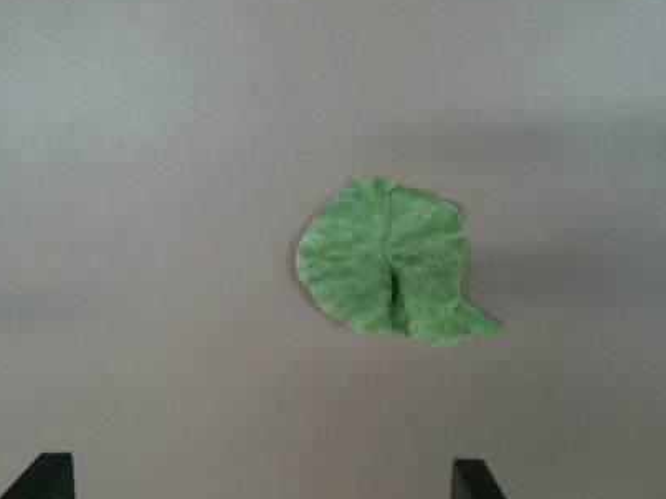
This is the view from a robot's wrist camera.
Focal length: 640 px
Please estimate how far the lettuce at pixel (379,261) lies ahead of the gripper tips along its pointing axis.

277 mm

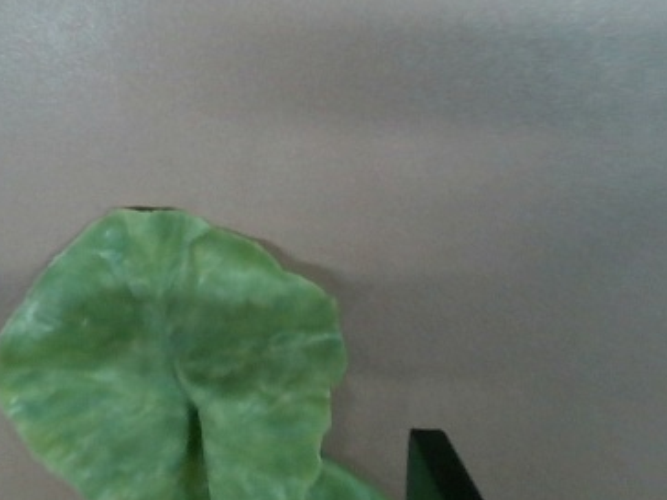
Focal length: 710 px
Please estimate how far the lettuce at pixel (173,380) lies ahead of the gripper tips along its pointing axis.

74 mm

